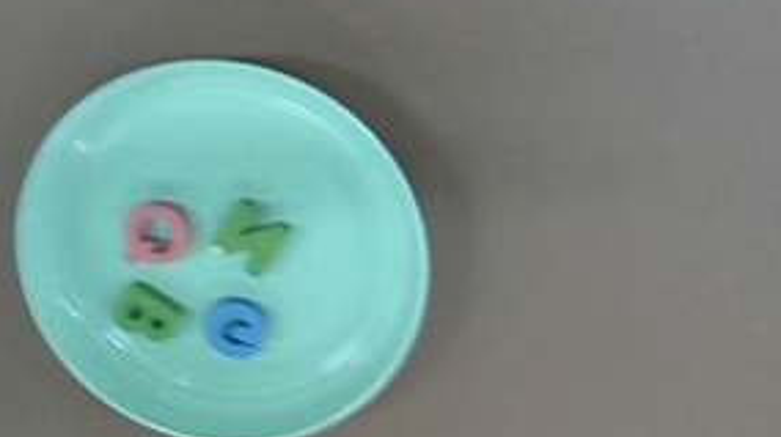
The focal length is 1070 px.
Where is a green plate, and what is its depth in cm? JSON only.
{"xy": [221, 237], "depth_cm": 52.6}
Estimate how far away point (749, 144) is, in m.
0.507
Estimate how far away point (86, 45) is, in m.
0.506
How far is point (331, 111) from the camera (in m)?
0.486
